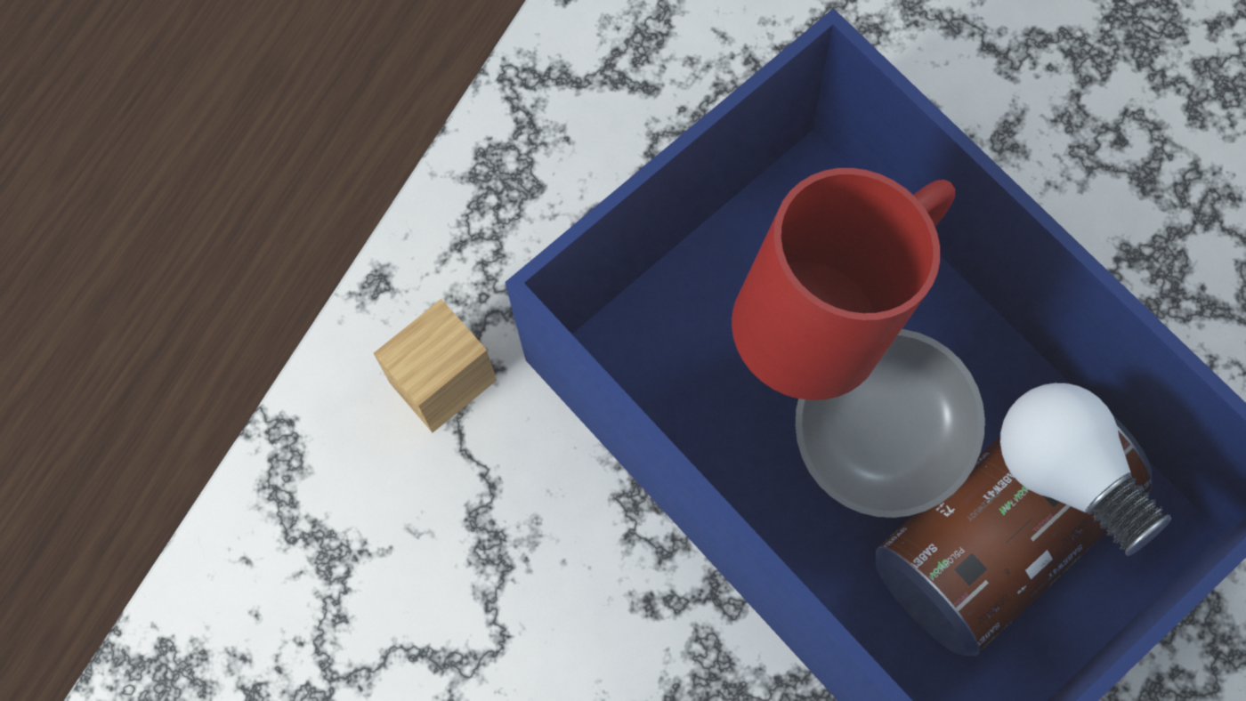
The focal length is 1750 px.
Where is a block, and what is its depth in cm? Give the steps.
Position in the image: (436, 365)
Edge pixels: (399, 395), (473, 335)
Size in pixels = √((473 − 399)² + (395 − 335)²) = 95 px
Actual size ≈ 4.5 cm
Depth = focal length × actual size ÷ size in pixels = 1750 × 4.5 ÷ 95 = 82.9 cm
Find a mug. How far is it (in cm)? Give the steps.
Position in the image: (847, 267)
Edge pixels: (785, 394), (888, 178)
Size in pixels = √((888 − 785)² + (394 − 178)²) = 239 px
Actual size ≈ 10.9 cm
Depth = focal length × actual size ÷ size in pixels = 1750 × 10.9 ÷ 239 = 79.8 cm
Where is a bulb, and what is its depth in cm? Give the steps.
Position in the image: (1079, 461)
Edge pixels: (1018, 399), (1155, 536)
Size in pixels = √((1155 − 1018)² + (536 − 399)²) = 194 px
Actual size ≈ 8.1 cm
Depth = focal length × actual size ÷ size in pixels = 1750 × 8.1 ÷ 194 = 73.1 cm
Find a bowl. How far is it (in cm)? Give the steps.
Position in the image: (896, 431)
Edge pixels: (819, 484), (974, 380)
Size in pixels = √((974 − 819)² + (484 − 380)²) = 187 px
Actual size ≈ 8.6 cm
Depth = focal length × actual size ÷ size in pixels = 1750 × 8.6 ÷ 187 = 80.5 cm
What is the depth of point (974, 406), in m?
0.808
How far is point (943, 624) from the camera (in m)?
0.793
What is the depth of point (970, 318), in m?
0.884
